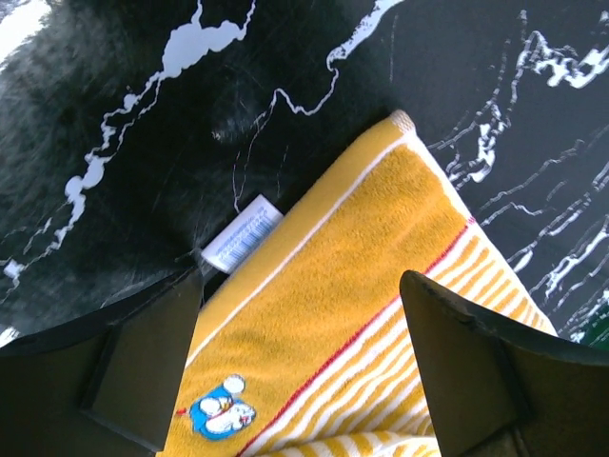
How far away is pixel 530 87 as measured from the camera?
17.7 centimetres

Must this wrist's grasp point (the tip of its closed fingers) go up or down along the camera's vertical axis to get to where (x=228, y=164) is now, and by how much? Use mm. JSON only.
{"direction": "up", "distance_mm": 45}

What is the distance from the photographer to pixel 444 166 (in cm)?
18.1

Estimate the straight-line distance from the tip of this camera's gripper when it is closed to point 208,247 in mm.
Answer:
40

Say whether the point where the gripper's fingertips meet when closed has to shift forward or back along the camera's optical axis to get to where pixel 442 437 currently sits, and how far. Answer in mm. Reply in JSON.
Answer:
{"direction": "back", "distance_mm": 41}

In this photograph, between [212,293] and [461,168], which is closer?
[212,293]

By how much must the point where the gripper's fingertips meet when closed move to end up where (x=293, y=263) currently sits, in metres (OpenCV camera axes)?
(-0.004, -0.005, 0.016)

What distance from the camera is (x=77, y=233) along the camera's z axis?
12.9 centimetres

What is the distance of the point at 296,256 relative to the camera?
0.164 meters

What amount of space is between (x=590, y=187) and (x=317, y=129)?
205mm

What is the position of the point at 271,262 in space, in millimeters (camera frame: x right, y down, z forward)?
(-15, 13, 160)

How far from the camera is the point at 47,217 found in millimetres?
122

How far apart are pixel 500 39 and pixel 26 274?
0.208 meters

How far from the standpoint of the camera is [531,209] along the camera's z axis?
226 mm

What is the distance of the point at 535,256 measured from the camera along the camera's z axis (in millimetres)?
255

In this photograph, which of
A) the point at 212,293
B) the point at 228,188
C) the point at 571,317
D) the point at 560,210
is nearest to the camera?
the point at 228,188

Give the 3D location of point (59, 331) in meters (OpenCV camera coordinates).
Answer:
(-0.055, 0.022, 0.082)

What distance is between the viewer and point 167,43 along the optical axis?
11.2 centimetres

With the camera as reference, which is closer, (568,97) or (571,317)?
(568,97)

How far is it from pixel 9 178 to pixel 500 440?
0.150 meters

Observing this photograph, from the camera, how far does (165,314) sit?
0.111 metres

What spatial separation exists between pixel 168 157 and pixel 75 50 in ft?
0.130

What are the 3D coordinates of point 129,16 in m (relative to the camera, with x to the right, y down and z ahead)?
(-0.050, -0.062, 0.105)

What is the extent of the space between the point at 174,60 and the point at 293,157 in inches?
2.12

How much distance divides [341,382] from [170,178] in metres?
0.165

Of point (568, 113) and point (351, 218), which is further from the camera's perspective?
point (568, 113)

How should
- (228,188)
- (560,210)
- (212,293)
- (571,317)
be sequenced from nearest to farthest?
(228,188) → (212,293) → (560,210) → (571,317)
